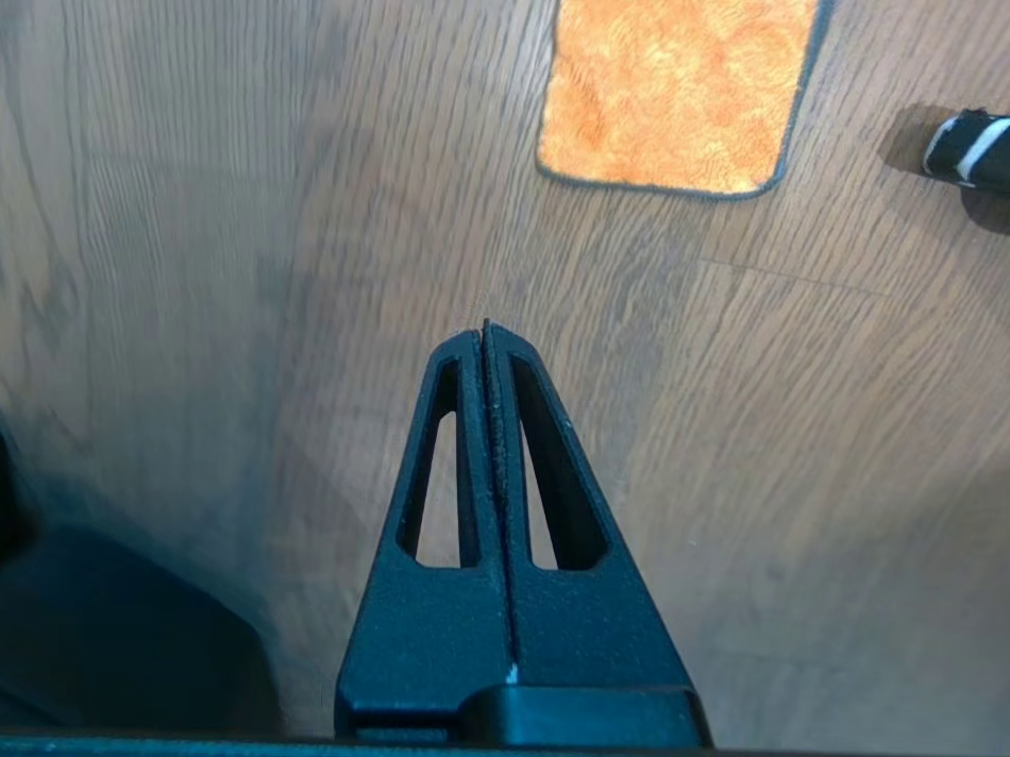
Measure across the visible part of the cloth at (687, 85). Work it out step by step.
True size ≈ 13.2 cm
Opposite edges: (551, 69), (797, 98)
Size in pixels = √((797 - 551)² + (98 - 69)²) = 248 px
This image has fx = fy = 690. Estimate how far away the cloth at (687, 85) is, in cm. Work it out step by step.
Distance from the camera = focal length · true size / size in pixels = 690 · 13.2 / 248 = 36.7 cm
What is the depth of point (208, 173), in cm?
40.4
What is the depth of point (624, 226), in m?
0.40
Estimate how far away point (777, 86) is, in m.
0.36
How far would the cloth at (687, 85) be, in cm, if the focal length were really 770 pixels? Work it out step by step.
Distance from the camera = focal length · true size / size in pixels = 770 · 13.2 / 248 = 41.0 cm
